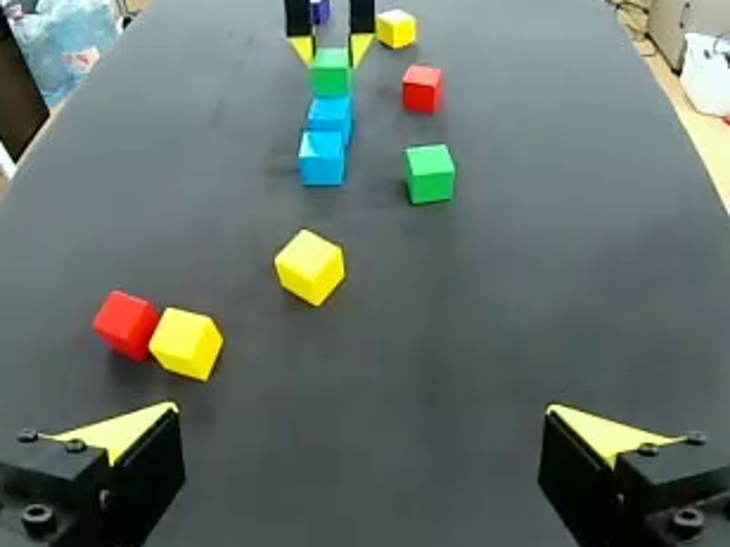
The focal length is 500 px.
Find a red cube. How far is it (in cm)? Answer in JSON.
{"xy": [129, 320], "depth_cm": 28.4}
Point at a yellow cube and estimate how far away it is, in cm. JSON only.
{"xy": [306, 266], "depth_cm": 30.5}
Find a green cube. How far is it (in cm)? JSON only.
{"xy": [427, 162], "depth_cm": 35.9}
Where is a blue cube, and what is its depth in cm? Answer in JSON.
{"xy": [323, 155], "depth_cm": 37.0}
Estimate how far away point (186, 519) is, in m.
0.228
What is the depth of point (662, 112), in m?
0.436
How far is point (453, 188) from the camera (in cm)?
37.8
